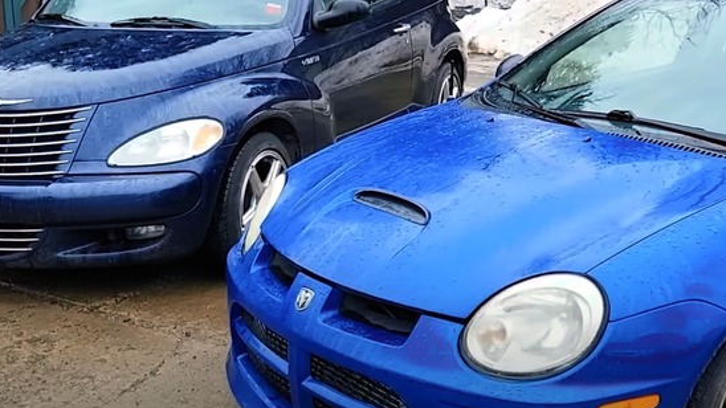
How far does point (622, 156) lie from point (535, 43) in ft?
29.8

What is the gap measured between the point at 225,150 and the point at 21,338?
3.78 feet

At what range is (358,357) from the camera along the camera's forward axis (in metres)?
2.56

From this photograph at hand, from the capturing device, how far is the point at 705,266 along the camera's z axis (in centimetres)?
248

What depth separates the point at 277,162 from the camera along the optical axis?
4.89m

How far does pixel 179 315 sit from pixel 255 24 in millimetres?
1654

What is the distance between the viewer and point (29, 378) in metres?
3.86

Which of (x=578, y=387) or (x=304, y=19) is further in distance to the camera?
(x=304, y=19)

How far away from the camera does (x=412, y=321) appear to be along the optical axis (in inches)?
101

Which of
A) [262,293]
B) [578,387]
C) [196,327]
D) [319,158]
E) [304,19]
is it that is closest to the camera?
[578,387]

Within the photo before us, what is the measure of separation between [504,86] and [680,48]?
69 cm

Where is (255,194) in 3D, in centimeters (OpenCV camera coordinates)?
(-50, -5, 475)

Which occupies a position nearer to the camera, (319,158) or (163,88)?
(319,158)

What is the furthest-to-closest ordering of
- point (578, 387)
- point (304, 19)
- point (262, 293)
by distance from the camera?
point (304, 19) > point (262, 293) > point (578, 387)

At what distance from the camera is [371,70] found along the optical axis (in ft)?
19.2

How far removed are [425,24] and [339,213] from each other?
3.79 m

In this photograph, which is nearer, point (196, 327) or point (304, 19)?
point (196, 327)

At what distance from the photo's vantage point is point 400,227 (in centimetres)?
282

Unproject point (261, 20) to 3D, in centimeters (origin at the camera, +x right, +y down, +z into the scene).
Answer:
(-53, -96, 529)

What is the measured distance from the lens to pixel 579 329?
240 centimetres

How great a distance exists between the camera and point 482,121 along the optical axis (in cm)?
359

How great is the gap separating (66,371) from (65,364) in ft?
0.19

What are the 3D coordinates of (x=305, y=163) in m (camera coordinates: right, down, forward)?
(-0.20, -0.14, 3.55)
